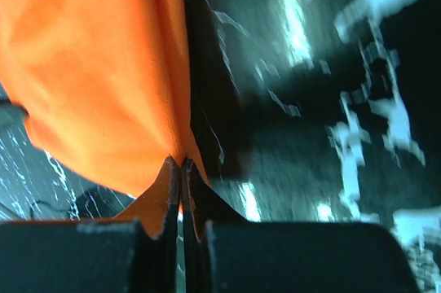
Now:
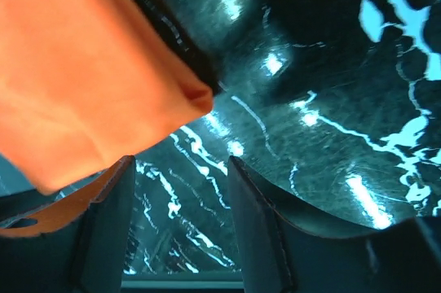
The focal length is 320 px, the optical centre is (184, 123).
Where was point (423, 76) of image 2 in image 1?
out of view
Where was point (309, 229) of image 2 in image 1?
on the gripper
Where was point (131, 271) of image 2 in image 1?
hidden
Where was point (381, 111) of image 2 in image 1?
out of view
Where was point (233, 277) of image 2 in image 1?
out of view
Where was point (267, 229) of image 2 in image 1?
on the gripper
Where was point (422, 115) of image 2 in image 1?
out of view
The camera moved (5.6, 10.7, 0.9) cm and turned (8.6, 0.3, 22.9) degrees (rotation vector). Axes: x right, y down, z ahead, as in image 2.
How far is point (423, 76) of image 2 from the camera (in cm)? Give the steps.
In image 1: out of view, so can't triangulate
Estimated depth ≈ 12.1 cm
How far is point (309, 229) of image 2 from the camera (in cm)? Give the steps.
In image 1: it moves with the camera, so can't triangulate
Estimated depth ≈ 6.8 cm
